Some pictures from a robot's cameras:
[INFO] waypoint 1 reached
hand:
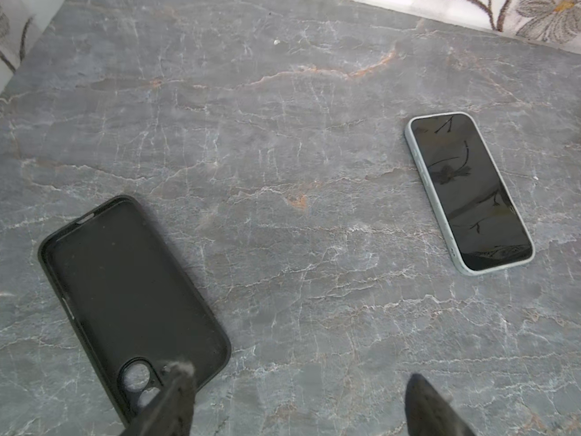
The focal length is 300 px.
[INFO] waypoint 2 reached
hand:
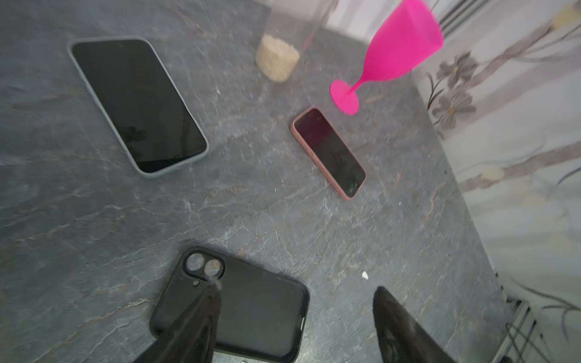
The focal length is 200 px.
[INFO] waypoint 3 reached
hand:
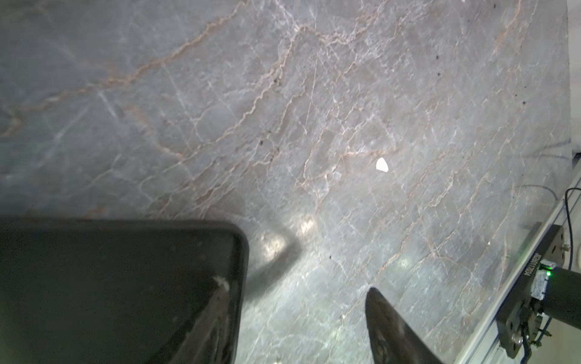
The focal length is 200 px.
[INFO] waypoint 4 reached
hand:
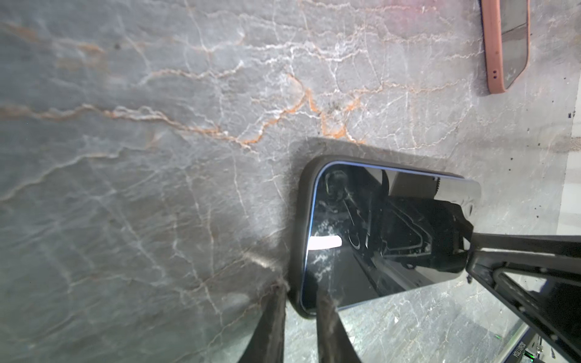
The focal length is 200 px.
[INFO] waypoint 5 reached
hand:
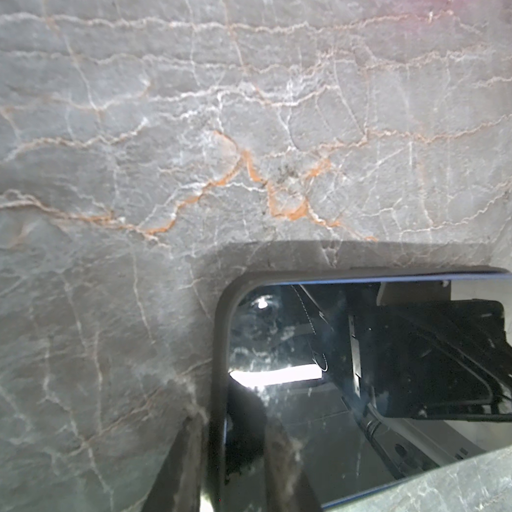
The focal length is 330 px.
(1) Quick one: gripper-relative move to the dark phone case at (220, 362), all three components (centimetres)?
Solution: 0.2 cm to the left, 1.6 cm up, 1.0 cm forward.
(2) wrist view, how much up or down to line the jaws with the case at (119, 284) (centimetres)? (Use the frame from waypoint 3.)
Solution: 1.5 cm up.
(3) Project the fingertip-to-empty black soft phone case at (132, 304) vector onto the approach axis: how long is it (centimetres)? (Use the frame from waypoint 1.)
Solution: 10.3 cm.
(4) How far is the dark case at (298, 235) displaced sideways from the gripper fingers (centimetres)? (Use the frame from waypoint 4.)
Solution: 0.2 cm to the right.
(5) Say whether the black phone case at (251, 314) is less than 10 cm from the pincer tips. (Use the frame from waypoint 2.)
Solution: No.
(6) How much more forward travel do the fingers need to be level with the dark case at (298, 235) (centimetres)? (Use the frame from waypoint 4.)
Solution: 1.2 cm.
